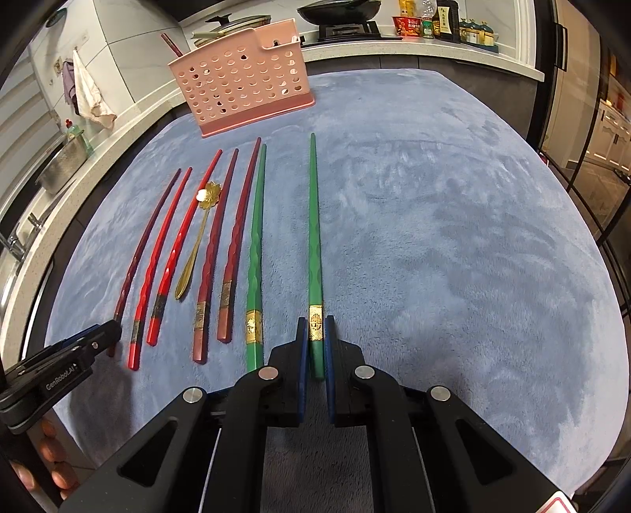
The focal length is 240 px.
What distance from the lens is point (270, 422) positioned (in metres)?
0.063

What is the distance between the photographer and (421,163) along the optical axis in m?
0.186

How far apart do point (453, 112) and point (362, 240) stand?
9.98 inches

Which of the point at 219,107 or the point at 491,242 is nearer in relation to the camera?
the point at 491,242

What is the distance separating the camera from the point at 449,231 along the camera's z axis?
0.469 feet

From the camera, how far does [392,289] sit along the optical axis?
0.131 metres

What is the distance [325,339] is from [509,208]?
0.169 metres

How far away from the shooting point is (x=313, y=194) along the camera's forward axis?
0.184m

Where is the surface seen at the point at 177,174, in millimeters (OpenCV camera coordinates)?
(-183, -120, 268)

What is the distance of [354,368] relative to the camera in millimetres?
81

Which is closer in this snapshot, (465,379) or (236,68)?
(465,379)

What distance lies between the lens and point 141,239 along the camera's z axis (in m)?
0.208

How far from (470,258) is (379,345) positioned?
78mm

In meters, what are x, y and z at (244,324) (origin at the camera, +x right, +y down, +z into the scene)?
(-0.043, 0.035, 0.138)

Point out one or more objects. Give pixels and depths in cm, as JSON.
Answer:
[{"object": "pink basket", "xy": [241, 79], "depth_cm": 25.0}, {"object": "green chopstick", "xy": [314, 221], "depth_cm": 16.9}]

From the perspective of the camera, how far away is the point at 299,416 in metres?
0.062

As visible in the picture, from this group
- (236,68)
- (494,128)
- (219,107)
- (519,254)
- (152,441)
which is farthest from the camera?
(219,107)
